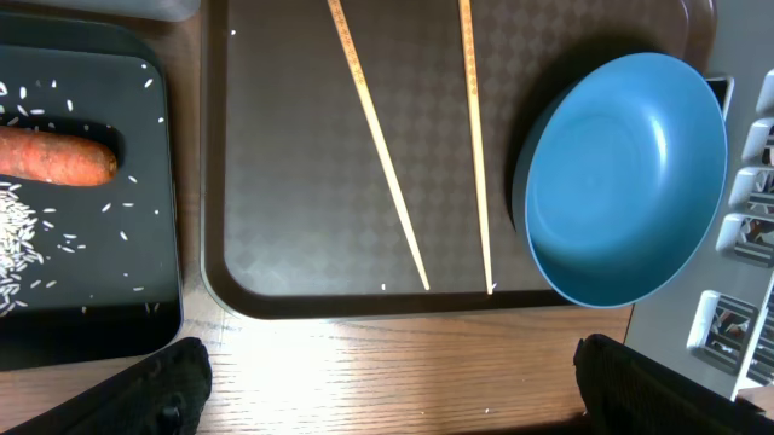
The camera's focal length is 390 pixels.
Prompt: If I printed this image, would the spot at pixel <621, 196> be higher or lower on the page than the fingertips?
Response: higher

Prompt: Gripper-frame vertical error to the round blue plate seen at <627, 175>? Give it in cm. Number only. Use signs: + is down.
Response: 5

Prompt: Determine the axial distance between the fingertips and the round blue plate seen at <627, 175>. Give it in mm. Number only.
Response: 269

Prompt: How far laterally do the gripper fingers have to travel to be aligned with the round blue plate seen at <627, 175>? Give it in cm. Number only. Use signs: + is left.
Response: -22

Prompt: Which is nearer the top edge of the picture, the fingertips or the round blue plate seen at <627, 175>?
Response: the round blue plate seen at <627, 175>

